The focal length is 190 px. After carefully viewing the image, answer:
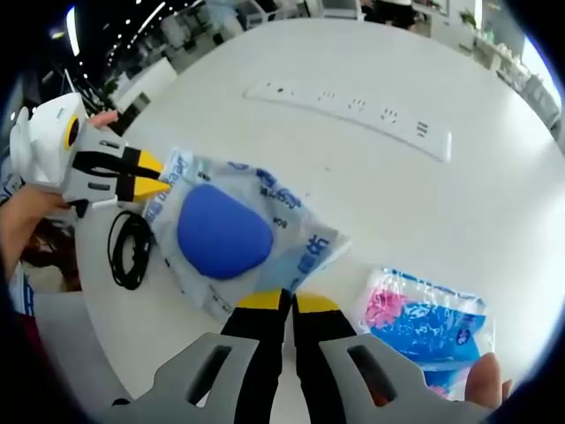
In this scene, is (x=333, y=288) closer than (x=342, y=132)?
Yes

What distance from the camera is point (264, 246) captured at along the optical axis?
14.0 cm

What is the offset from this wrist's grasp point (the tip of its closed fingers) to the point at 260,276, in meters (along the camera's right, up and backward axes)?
(-0.030, 0.004, -0.005)

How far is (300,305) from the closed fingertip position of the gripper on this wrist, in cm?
3.9

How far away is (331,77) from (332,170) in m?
0.174

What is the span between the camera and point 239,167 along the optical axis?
0.177 m

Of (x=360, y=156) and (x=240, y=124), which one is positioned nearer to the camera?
(x=360, y=156)

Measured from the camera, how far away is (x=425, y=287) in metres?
0.107

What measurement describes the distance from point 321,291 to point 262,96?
258mm

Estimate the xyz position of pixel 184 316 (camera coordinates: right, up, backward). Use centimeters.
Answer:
(-10.2, -10.8, -14.3)

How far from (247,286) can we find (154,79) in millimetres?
2063

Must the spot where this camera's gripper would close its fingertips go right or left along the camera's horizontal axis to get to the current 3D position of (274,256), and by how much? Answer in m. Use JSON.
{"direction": "left", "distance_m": 0.020}

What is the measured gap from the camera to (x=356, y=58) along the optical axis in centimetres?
24.1

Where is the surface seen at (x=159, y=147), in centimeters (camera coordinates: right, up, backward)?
(-22.6, 10.7, -26.5)

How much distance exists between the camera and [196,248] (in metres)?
0.155

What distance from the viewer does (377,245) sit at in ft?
0.431

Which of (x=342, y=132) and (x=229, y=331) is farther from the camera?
(x=342, y=132)

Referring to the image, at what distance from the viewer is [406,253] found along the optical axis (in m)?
0.122

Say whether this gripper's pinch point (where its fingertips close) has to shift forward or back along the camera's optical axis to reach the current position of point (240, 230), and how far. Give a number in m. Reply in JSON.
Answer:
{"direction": "forward", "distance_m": 0.021}

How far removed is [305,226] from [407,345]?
0.126 metres

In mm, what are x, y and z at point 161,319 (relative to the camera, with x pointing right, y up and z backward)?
(-139, -123, -146)

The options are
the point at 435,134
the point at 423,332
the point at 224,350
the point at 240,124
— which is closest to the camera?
the point at 224,350

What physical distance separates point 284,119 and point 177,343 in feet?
0.917

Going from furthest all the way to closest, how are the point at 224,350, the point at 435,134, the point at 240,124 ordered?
the point at 240,124 → the point at 435,134 → the point at 224,350

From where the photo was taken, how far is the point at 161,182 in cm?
17.2

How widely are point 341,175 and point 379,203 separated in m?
0.042

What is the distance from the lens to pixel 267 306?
0.284 feet
